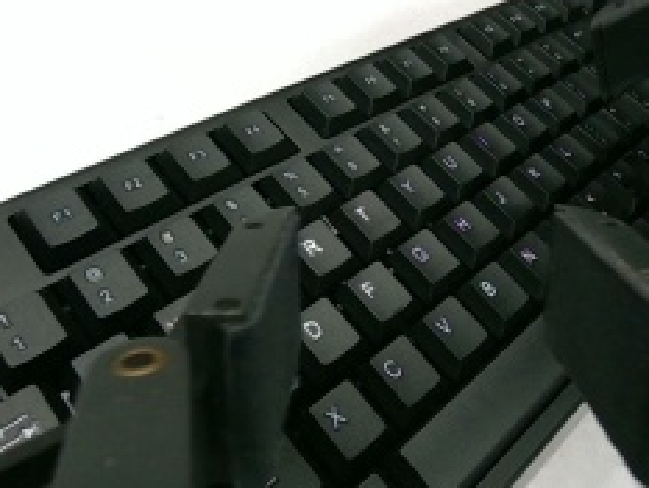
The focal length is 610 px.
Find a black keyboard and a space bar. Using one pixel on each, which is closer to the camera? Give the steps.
Black keyboard: at (427, 149), depth ≈ 19.5 cm
Space bar: at (460, 441), depth ≈ 13.9 cm
Depths: 13.9 < 19.5
Closer to the camera: space bar
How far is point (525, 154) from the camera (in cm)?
20.7
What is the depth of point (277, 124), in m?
0.185
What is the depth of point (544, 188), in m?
0.194
